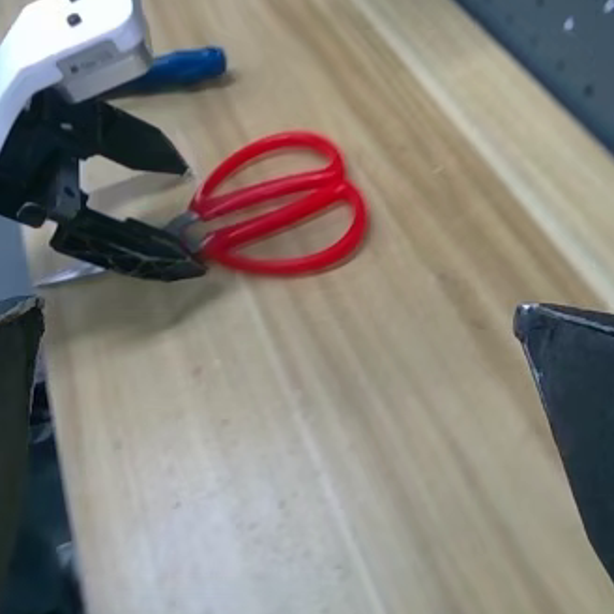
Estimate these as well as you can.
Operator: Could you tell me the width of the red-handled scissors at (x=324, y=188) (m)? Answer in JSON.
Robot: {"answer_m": 0.081}
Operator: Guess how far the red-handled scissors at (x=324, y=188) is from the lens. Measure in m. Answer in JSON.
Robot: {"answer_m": 0.350}
